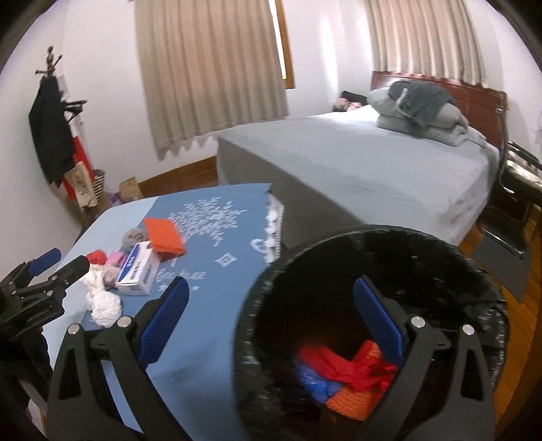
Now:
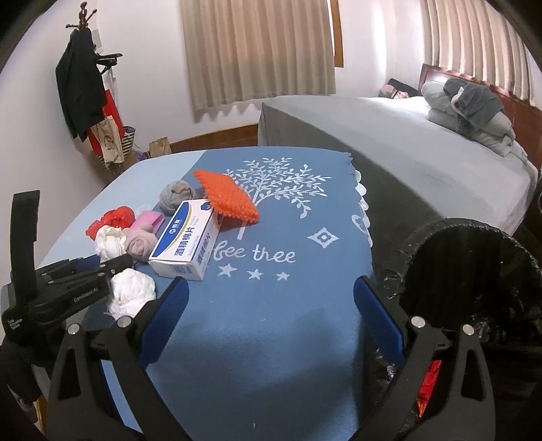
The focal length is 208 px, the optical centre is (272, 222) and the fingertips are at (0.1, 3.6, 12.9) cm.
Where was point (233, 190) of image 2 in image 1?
[167, 232]
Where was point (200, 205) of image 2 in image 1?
[146, 245]
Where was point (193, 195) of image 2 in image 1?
[144, 238]
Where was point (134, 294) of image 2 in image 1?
[107, 305]
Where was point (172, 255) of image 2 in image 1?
[128, 280]
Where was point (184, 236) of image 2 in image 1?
[135, 267]
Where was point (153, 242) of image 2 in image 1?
[118, 272]
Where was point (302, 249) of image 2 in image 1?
[210, 269]
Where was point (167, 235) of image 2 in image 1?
[126, 268]
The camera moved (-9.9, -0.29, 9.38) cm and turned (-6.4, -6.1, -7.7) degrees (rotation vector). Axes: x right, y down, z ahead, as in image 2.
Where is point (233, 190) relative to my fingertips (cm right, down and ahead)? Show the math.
In image 1: (167, 232)
Lens distortion: too large to triangulate
Depth: about 26.1 cm
Right of the camera = (x - centre x) * depth / focal length = (233 - 272) * 26.1 / 208 = -4.9 cm
Down from the camera = (y - centre y) * depth / focal length = (190 - 222) * 26.1 / 208 = -4.0 cm
Offset = (right, down, depth) - fingertips = (-4.9, -4.0, 26.1) - (0.1, 3.6, 12.9) = (-5.0, -7.6, 13.2) cm
If I closed now, would that point be between the fingertips? no
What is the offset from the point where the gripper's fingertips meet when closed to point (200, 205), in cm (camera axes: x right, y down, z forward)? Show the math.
In image 1: (146, 245)
Lens distortion: too large to triangulate
Depth: about 24.4 cm
Right of the camera: about -8.8 cm
Down from the camera: about -2.2 cm
Offset = (right, down, depth) - fingertips = (-8.8, -2.2, 24.4) - (0.1, 3.6, 12.9) = (-8.9, -5.8, 11.5) cm
If I closed now, would that point be between the fingertips? no
